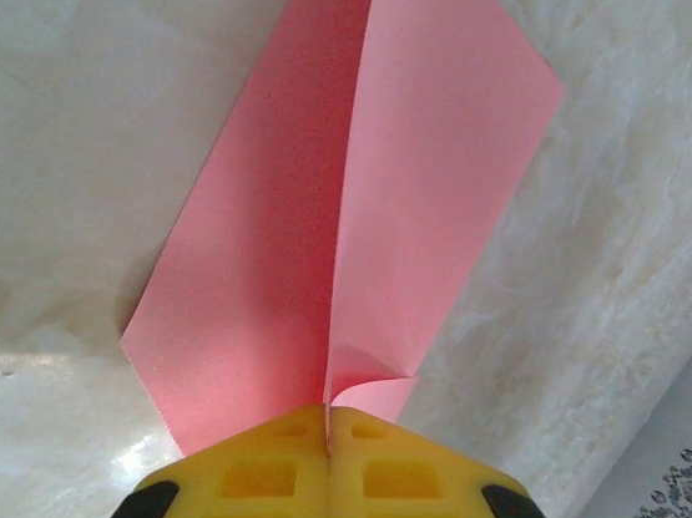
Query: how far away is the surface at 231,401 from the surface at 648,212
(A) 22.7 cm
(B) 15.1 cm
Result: A
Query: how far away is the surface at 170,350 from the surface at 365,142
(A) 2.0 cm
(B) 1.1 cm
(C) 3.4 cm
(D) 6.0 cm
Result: D
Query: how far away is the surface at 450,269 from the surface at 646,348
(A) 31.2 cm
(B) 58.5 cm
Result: A
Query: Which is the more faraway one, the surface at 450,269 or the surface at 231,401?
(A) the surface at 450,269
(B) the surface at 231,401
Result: A
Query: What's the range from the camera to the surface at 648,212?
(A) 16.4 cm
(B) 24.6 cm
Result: B
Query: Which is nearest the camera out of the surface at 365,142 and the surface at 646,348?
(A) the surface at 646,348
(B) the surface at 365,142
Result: B
